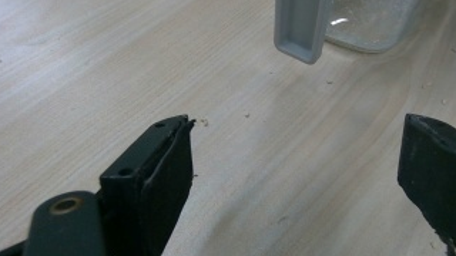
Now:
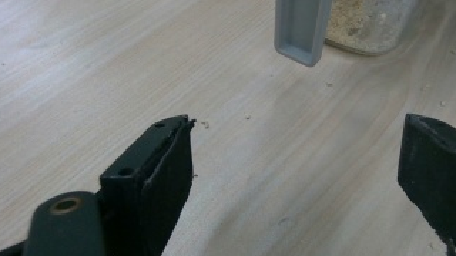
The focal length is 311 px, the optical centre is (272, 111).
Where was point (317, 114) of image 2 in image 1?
[317, 112]
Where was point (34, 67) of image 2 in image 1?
[32, 64]
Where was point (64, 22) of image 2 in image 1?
[62, 18]
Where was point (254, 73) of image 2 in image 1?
[253, 70]
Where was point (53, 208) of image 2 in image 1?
on the gripper
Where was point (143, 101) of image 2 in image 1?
[141, 99]
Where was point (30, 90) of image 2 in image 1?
[28, 87]
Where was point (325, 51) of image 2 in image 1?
[325, 49]
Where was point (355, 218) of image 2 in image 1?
[355, 217]
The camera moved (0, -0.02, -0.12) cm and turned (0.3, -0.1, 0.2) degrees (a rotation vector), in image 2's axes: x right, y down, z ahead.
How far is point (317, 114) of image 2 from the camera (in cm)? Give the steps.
Match in image 1: (317, 112)
Lens distortion: small
With the camera's turn undone = (317, 112) rotated by (-0.3, 0.1, -0.2) degrees = (318, 113)
Disparity in x = 318 - 317 = 1 px, too small to triangulate
Depth: about 15.3 cm
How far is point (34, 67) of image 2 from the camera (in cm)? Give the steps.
Match in image 1: (32, 64)
Lens distortion: small
With the camera's turn undone = (32, 64) rotated by (-0.3, 0.1, -0.2) degrees = (33, 67)
Disparity in x = 33 - 34 = -1 px, too small to triangulate
Depth: about 17.2 cm
